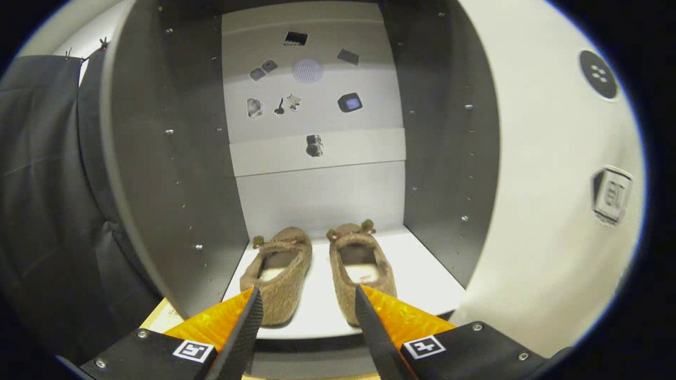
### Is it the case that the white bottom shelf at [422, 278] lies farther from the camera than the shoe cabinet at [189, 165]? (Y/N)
Y

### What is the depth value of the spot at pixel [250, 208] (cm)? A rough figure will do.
45 centimetres

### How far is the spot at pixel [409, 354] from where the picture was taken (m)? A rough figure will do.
0.06 metres

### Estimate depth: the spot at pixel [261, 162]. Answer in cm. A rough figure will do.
43 centimetres

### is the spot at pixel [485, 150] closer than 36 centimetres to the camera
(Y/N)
Y

